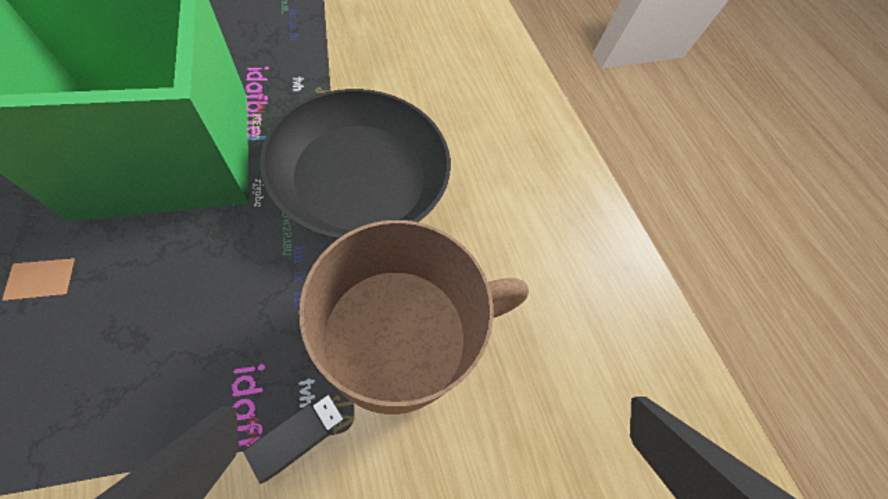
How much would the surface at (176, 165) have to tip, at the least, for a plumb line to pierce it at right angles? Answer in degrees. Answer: 90
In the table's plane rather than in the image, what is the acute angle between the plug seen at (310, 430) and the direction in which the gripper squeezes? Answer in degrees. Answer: 36
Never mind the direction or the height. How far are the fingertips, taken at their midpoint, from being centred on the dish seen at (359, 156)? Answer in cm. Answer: 16.2
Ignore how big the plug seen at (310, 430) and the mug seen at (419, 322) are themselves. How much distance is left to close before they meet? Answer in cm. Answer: 0.5
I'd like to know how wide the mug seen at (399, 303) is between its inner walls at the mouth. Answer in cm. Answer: 7.9
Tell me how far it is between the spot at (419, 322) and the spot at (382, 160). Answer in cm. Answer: 11.7
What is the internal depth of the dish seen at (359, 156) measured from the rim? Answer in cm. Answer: 1.9
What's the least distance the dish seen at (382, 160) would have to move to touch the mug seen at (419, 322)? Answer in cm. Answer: 1.3
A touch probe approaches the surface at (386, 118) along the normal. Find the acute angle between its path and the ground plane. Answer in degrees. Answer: 42
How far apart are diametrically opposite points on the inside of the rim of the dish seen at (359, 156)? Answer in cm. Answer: 11.2
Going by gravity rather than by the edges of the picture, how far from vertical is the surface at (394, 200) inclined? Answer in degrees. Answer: 90
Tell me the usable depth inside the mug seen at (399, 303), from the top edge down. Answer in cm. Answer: 6.0
